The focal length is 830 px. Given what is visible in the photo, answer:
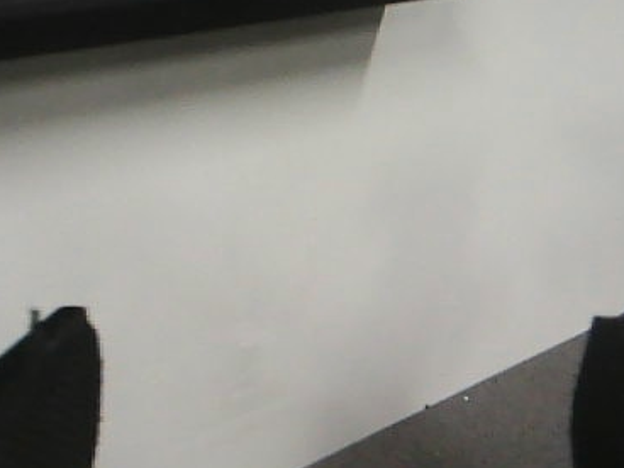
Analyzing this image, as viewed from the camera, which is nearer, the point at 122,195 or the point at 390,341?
the point at 122,195

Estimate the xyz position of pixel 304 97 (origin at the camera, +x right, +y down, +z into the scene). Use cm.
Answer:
(-0.4, -7.7, 46.6)

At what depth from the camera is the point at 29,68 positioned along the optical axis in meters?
0.382

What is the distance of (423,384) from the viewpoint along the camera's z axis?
23.79 inches

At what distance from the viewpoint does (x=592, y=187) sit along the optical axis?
63.2cm

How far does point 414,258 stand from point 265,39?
0.622 feet

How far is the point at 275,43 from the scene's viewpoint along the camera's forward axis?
44.5 centimetres

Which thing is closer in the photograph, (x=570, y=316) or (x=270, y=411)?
(x=270, y=411)

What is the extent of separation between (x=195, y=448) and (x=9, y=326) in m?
0.144

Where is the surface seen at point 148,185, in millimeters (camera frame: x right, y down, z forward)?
(-84, -25, 433)

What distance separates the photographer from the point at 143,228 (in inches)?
17.28

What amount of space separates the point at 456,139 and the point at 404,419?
0.659ft

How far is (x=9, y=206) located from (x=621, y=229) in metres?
0.477

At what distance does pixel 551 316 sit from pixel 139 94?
39.1 cm

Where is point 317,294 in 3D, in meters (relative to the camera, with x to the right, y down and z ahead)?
(0.004, 0.036, 0.520)

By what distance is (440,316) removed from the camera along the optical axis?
58.9 cm

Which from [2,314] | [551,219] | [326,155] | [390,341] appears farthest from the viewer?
[551,219]

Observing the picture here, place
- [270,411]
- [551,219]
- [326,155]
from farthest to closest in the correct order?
[551,219] > [270,411] > [326,155]

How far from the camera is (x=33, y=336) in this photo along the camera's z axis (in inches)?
4.02

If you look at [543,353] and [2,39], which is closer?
[2,39]

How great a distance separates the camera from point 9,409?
88 millimetres

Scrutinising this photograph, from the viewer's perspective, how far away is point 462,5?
0.502m

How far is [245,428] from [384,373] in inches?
4.15
